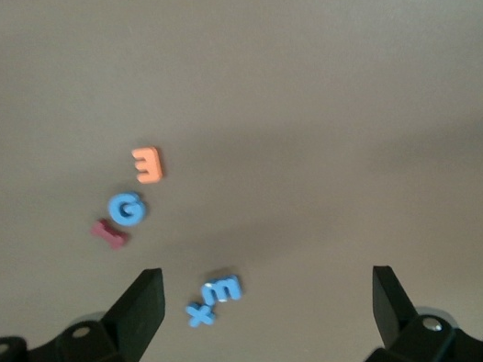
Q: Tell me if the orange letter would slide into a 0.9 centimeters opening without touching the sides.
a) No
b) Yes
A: a)
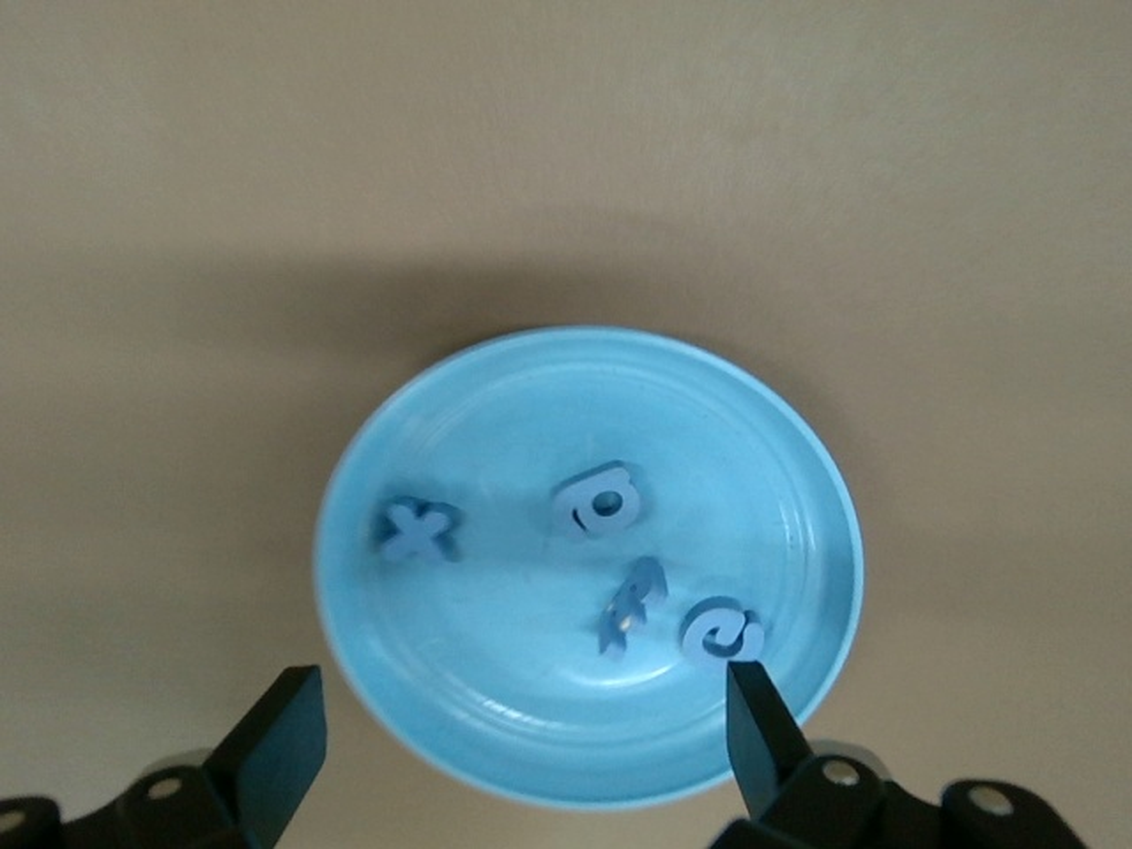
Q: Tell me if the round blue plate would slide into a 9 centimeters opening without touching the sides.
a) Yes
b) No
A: b)
